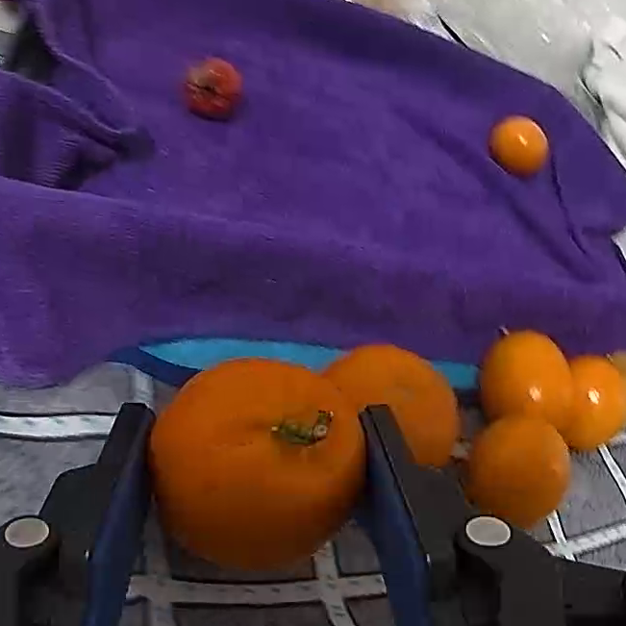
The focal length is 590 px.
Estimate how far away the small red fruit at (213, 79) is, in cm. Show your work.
Physical size ≈ 2.4 cm
Endpoints: (206, 118), (218, 58)
Size in pixels = √((218 - 206)² + (118 - 58)²) = 61 px
Distance = focal length · physical size / size in pixels = 590 · 2.4 / 61 = 23.2 cm
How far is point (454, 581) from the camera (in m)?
0.069
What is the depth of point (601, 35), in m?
0.500
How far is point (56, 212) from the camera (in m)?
0.125
